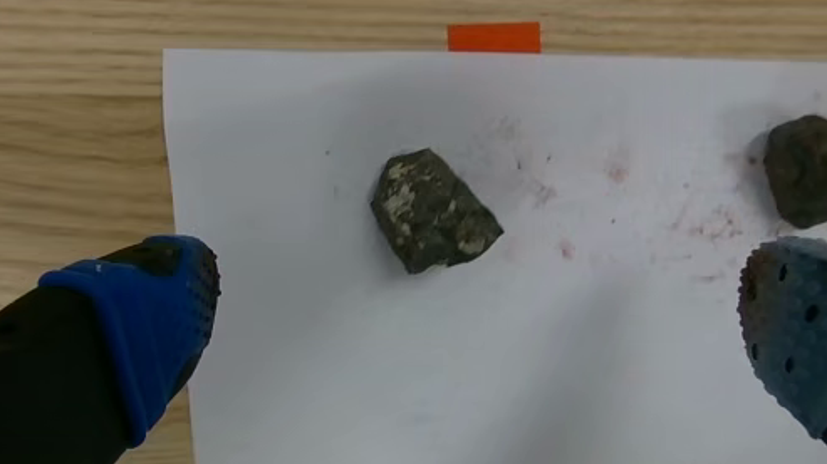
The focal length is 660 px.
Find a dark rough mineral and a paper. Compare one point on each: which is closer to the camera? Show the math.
Dark rough mineral: at (435, 223), depth ~ 13.3 cm
Paper: at (524, 449), depth ~ 16.9 cm
Comparison: 13.3 < 16.9
Closer to the camera: dark rough mineral
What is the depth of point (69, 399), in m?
0.078
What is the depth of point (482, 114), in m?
0.145
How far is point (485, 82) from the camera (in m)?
0.143
